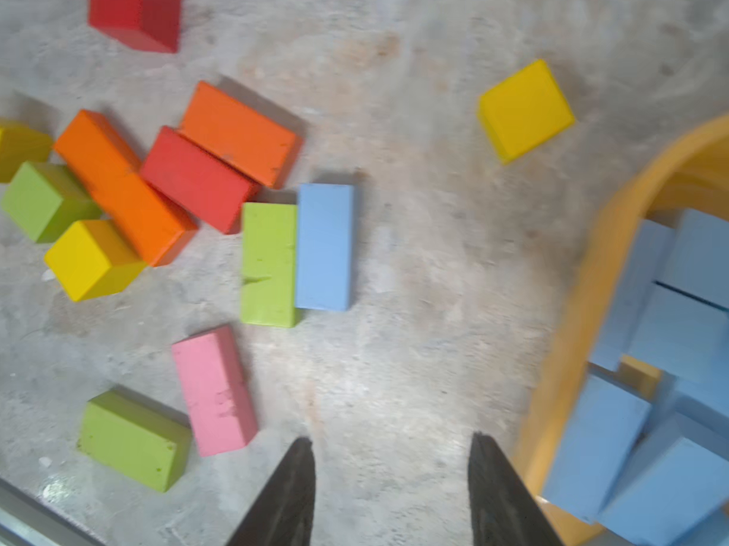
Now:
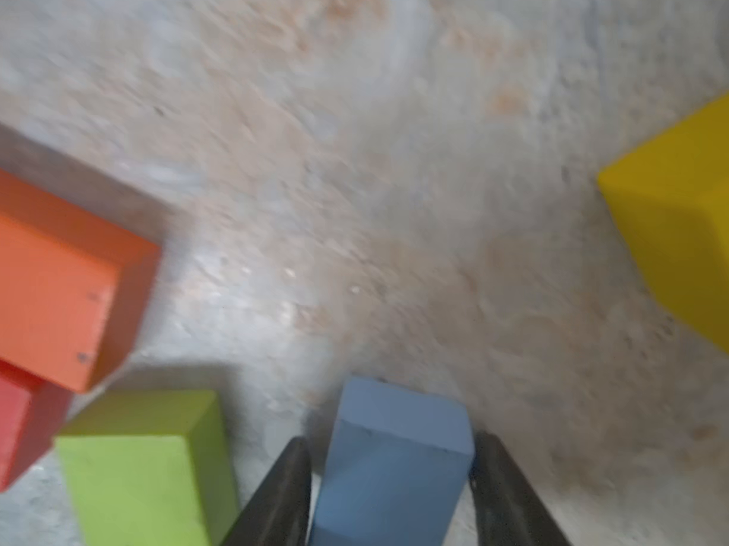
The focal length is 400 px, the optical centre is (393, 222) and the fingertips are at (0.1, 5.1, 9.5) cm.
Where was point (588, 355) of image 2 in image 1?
[477, 193]
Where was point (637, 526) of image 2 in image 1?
[506, 288]
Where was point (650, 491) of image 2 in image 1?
[511, 267]
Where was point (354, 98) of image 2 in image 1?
[385, 84]
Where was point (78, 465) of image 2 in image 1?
[251, 217]
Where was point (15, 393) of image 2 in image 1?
[244, 185]
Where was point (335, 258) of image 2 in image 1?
[372, 146]
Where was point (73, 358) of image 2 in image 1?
[270, 170]
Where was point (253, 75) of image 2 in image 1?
[349, 75]
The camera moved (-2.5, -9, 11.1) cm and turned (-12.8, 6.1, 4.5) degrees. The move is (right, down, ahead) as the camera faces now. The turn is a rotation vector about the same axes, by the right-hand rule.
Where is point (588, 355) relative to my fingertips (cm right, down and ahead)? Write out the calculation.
In image 1: (477, 193)
Lens distortion: small
Without the rotation = (477, 193) rotated by (12.8, -6.1, -4.5) degrees = (430, 96)
Shift in y = 96 - 355 = -259 px
Pixels from centre = 96 - 222 = -126 px
Depth = (focal length × move down - pixels from centre × move ahead) / shift = (400 × (-9) - (-126) × 11.1) / (-259) = (-3600 - (-1398.6)) / (-259) = -2201.4 / (-259) = 8.5 cm
Right of the camera ≈ 4.1 cm
Down from the camera ≈ 2.6 cm
From the fingertips = (right, down, depth) - fingertips = (4.1, 2.6, 8.5) - (0.1, 5.1, 9.5) = (4.0, -2.5, -1.0) cm
Is that point where the fingertips would close? no
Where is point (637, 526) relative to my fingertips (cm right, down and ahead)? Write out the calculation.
In image 1: (506, 288)
Lens distortion: small
Without the rotation = (506, 288) rotated by (12.8, -6.1, -4.5) degrees = (461, 190)
Shift in y = 190 - 526 = -336 px
Pixels from centre = 190 - 222 = -32 px
Depth = (focal length × move down - pixels from centre × move ahead) / shift = (400 × (-9) - (-32) × 11.1) / (-336) = (-3600 - (-355.2)) / (-336) = -3244.8 / (-336) = 9.7 cm
Right of the camera ≈ 5.9 cm
Down from the camera ≈ 6.9 cm
From the fingertips = (right, down, depth) - fingertips = (5.9, 6.9, 9.7) - (0.1, 5.1, 9.5) = (5.8, 1.8, 0.2) cm
Is that point where the fingertips would close? no
